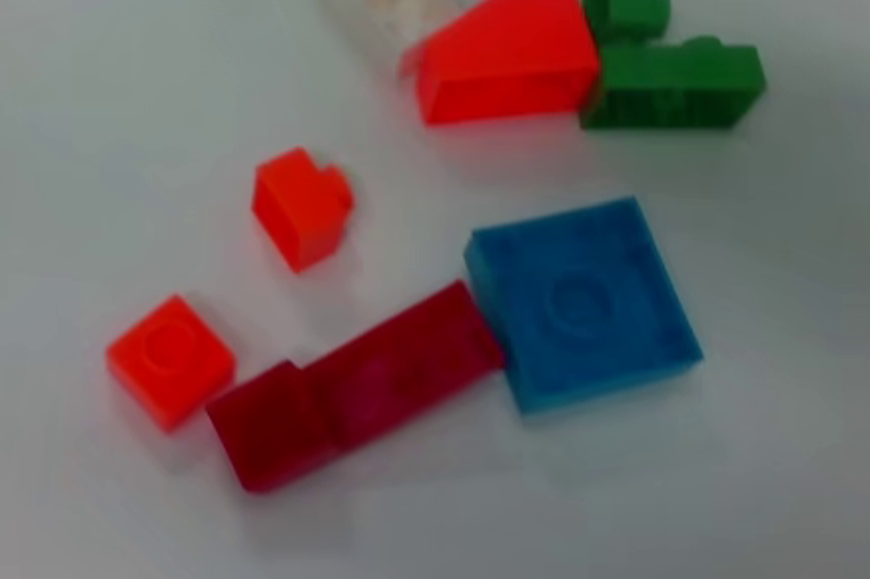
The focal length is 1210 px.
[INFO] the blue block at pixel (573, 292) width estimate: 32 mm
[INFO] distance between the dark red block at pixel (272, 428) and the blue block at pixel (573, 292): 58 mm
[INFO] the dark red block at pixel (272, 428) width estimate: 15 mm
